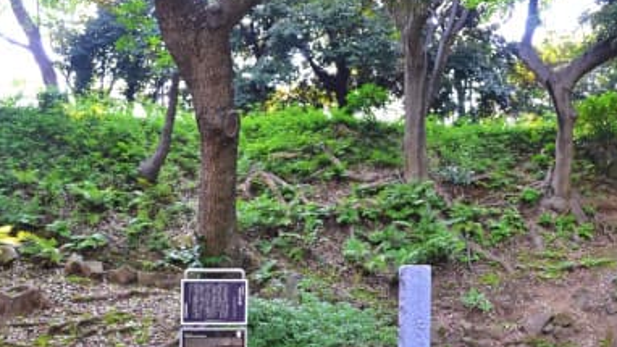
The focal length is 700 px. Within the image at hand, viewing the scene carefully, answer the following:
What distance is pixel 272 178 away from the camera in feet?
43.5

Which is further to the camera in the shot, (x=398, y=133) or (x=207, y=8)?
(x=398, y=133)

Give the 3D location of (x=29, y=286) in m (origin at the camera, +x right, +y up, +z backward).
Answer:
(-3.55, -1.45, -8.93)

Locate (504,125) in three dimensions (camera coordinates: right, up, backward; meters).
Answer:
(4.56, 1.12, -16.24)

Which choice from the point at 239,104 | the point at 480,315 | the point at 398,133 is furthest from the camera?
the point at 239,104

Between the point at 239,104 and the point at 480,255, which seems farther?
the point at 239,104

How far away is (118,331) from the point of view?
26.2 ft

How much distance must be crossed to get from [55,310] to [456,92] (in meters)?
14.0

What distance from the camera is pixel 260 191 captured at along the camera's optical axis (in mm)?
13025

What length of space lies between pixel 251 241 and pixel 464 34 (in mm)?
10081

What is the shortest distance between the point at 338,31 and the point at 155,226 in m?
9.27

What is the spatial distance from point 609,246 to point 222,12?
297 inches

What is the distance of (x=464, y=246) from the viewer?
11.1 m

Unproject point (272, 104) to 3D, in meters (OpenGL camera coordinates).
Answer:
(-1.00, 1.90, -19.46)

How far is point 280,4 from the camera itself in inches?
766

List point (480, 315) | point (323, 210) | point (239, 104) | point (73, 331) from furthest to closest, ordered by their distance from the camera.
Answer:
point (239, 104)
point (323, 210)
point (480, 315)
point (73, 331)

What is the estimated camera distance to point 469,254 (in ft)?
36.4

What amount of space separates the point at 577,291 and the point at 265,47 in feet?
39.0

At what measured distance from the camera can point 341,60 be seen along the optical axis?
61.5 feet

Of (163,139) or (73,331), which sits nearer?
(73,331)

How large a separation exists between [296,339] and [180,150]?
7.54 m

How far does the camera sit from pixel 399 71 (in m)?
18.4

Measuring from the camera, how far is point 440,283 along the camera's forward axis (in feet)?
34.7
